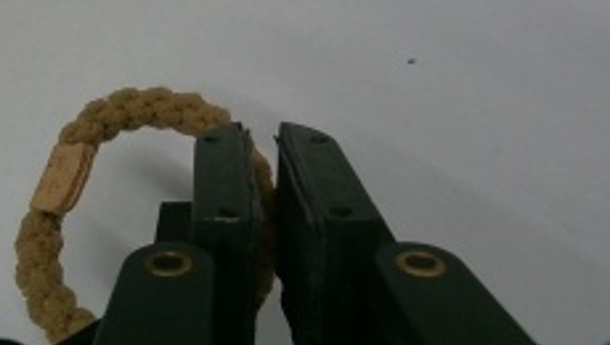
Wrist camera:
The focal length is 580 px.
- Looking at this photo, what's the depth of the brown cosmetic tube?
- This photo doesn't show any brown cosmetic tube.
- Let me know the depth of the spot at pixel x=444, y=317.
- About 6.5 centimetres.
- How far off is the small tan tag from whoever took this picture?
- About 9.7 centimetres from the camera.
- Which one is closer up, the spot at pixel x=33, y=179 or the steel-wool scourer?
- I can't see the steel-wool scourer here.
